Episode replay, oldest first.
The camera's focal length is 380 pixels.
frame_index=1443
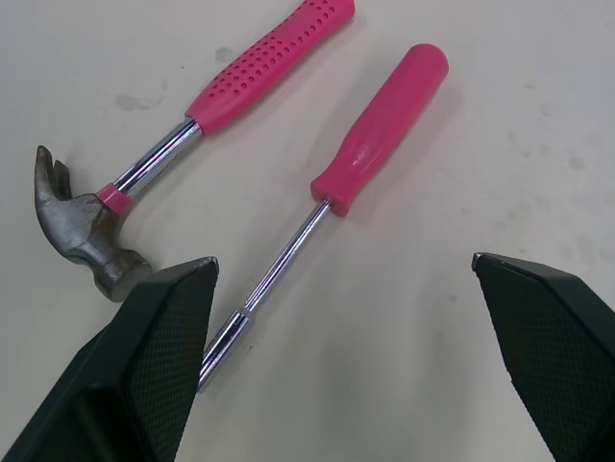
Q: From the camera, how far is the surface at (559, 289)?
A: 2.7 in.
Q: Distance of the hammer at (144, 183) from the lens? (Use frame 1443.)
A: 6.0 in.
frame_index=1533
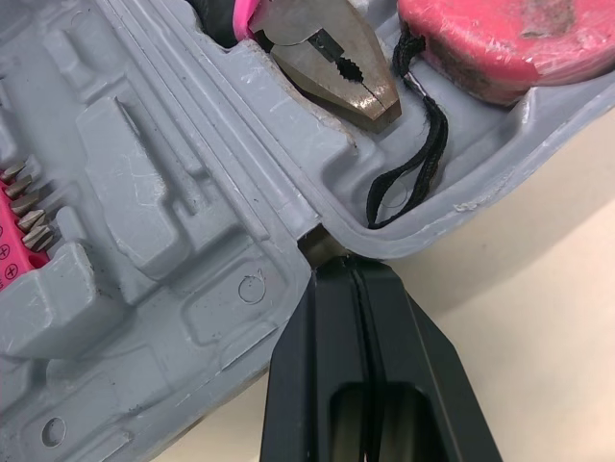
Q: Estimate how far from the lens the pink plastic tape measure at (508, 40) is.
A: 3.6 in.
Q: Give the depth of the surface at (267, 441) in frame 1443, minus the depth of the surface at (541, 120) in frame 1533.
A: 1.3 in.
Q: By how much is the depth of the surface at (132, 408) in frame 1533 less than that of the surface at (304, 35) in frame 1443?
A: 2.8 in.
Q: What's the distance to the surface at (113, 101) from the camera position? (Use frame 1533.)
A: 4.8 in.
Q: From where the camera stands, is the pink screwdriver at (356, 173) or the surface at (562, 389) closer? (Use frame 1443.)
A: The surface at (562, 389).
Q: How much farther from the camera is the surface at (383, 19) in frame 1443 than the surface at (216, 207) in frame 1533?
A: 2.8 in.
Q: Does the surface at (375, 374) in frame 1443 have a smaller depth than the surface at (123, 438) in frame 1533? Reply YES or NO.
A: NO.
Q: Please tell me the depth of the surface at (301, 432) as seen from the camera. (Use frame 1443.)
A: 4.7 in.
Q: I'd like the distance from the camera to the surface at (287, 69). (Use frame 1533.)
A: 4.4 in.
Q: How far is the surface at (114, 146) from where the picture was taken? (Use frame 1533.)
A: 4.6 in.
